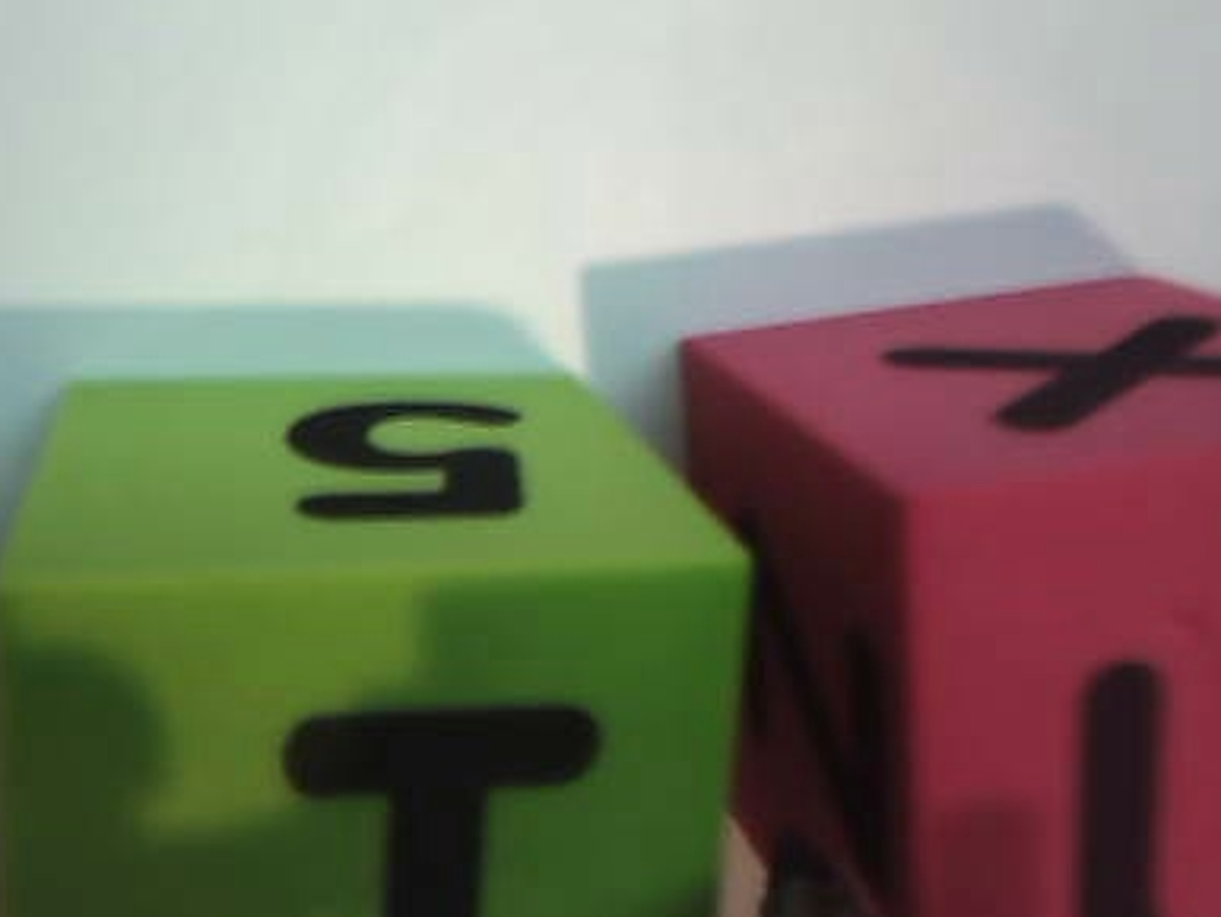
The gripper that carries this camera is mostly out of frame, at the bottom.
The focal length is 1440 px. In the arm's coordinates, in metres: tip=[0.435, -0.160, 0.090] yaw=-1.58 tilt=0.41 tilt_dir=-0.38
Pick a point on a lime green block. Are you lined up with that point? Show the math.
Lime green block: pixel (369, 655)
Where the gripper would land: (322, 875)
Error right in the image ~ 0.003 m
Error up in the image ~ 0.015 m
Image right, in the arm's axes = (cos(yaw), sin(yaw)) = (cos(-1.58), sin(-1.58)) = (-0.009, -1.000)
Image up, in the arm's axes = (-sin(yaw), cos(yaw)) = (1.000, -0.009)
Move = error right * image right + error up * image up = 0.003 * (-0.009, -1.000) + 0.015 * (1.000, -0.009) = (0.015, -0.003) m
Target = tip + move = (0.435, -0.160) + (0.015, -0.003) = (0.450, -0.163) m
Distance to move = sqrt(0.015**2 + (-0.003)**2) = 0.015 m
Lined up (within 0.02 m)? 0.015 < 0.02, so yes
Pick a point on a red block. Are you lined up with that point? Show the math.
Red block: pixel (1105, 661)
Where the gripper would land: (322, 875)
Error right in the image ~ 0.055 m
Error up in the image ~ 0.013 m
Image right, in the arm's axes = (cos(yaw), sin(yaw)) = (cos(-1.58), sin(-1.58)) = (-0.009, -1.000)
Image up, in the arm's axes = (-sin(yaw), cos(yaw)) = (1.000, -0.009)
Move = error right * image right + error up * image up = 0.055 * (-0.009, -1.000) + 0.013 * (1.000, -0.009) = (0.013, -0.055) m
Target = tip + move = (0.435, -0.160) + (0.013, -0.055) = (0.448, -0.215) m
Distance to move = sqrt(0.013**2 + (-0.055)**2) = 0.057 m
Lined up (within 0.02 m)? 0.057 >= 0.02, so no
